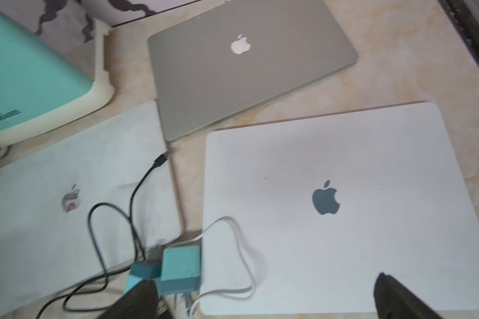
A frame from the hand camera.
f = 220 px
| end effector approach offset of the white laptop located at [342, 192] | 0.166m |
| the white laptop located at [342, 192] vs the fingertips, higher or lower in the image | higher |
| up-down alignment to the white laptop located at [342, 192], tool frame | down: 0.060m |
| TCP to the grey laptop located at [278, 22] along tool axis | 0.366m |
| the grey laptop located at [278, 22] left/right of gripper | right |
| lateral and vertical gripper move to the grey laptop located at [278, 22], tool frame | right: 0.016m and up: 0.120m |
